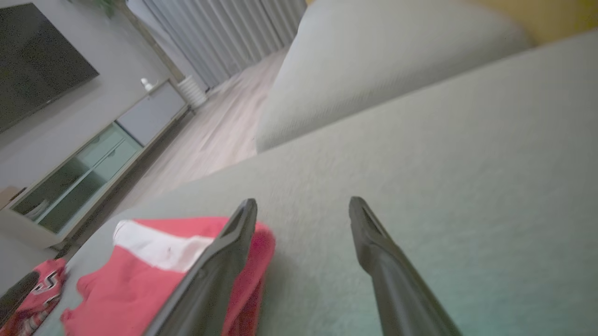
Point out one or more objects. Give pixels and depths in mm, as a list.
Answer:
- shorts [140,279]: 220 mm

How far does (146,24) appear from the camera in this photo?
9.260 feet

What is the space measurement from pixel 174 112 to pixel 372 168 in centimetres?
290.8

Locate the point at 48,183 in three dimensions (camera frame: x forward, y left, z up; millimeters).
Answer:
(1593, 1820, 30)

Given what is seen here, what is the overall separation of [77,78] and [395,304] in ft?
9.763

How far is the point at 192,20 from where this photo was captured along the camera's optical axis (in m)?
3.094

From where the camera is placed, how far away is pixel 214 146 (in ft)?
5.531

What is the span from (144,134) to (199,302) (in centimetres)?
262.3

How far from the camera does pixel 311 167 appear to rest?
24.6cm

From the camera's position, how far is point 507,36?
1.136 ft

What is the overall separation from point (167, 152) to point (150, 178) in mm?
421

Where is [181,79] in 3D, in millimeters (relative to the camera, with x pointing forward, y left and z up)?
(3033, 1572, 1436)

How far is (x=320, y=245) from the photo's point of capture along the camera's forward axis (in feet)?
0.557

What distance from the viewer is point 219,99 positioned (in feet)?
9.267

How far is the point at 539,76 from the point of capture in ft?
0.621

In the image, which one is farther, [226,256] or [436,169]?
[436,169]

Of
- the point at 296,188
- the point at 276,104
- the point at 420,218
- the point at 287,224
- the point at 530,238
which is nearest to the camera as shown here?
the point at 530,238

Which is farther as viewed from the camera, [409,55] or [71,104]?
[71,104]
